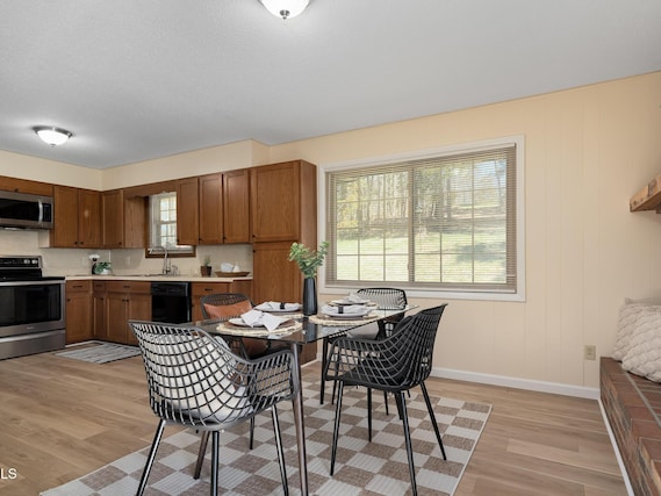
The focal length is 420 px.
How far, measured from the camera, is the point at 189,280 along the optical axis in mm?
4824

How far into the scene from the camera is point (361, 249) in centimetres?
448

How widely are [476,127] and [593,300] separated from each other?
1762 mm

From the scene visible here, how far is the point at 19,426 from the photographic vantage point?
9.12ft

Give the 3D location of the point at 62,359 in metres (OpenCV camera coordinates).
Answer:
(-3.07, 1.28, 4.74)

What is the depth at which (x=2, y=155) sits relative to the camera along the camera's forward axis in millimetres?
5224

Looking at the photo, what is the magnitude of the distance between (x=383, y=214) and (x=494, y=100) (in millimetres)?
1462

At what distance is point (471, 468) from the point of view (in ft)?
7.21

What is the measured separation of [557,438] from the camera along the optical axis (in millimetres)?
2553

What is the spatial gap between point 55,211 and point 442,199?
508cm

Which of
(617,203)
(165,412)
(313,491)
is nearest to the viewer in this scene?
(165,412)

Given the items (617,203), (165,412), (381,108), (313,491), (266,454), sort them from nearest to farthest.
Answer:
(165,412) < (313,491) < (266,454) < (617,203) < (381,108)

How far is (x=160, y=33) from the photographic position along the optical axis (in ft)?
8.42

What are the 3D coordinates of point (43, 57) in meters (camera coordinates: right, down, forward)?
(-1.97, -1.31, 2.85)

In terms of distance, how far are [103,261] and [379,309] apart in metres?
5.36

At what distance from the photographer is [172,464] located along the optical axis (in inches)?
89.1

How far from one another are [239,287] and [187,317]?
78cm

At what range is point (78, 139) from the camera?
4.83 m

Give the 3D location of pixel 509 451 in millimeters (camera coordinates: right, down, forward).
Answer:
(1023, 1163, 2388)

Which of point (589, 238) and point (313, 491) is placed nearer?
point (313, 491)

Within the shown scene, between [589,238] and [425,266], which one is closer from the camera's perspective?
[589,238]

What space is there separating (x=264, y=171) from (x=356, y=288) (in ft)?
5.45

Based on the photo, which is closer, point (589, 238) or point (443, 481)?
point (443, 481)
